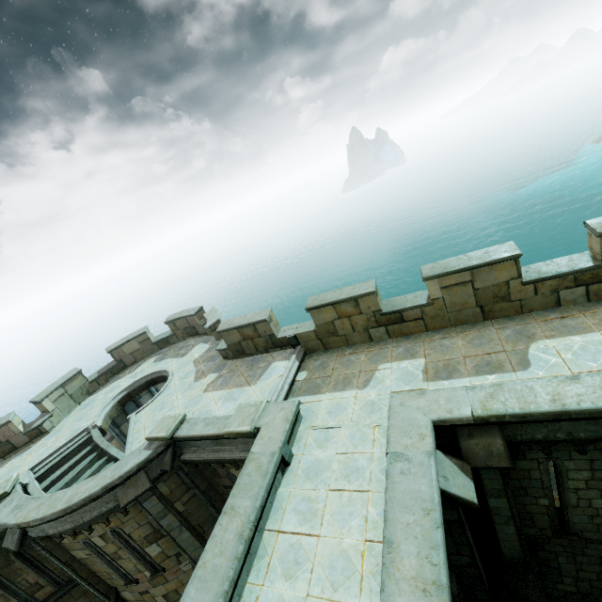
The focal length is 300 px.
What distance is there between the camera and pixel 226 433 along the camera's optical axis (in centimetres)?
800

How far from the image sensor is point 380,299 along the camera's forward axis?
9.55 m

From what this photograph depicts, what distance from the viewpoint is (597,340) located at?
21.3 feet

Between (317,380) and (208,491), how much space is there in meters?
5.44

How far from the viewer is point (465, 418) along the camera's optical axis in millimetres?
5574

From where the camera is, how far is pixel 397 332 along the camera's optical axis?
9.53 m

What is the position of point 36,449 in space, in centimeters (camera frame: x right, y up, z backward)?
(-1113, -623, -1265)

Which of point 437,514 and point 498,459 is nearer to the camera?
point 437,514

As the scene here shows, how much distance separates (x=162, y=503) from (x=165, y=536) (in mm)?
1600

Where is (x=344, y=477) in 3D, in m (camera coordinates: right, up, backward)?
(0.89, -3.60, -6.15)

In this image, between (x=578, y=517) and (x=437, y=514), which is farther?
(x=578, y=517)

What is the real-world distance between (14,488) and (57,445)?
1.92 meters

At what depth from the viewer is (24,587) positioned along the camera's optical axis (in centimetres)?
1097

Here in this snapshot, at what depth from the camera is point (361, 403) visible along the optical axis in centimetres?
777

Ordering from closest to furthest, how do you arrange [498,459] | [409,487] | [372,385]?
[409,487] < [498,459] < [372,385]

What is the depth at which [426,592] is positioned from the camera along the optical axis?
3732 mm

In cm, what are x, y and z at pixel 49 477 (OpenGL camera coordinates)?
(-934, -655, -1117)

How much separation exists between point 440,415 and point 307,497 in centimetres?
314

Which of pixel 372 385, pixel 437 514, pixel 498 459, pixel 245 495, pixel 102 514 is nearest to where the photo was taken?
pixel 437 514

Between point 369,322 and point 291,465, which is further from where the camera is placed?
point 369,322

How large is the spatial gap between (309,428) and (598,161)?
89243 mm

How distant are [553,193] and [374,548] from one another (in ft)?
283

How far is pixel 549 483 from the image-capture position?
6227 mm
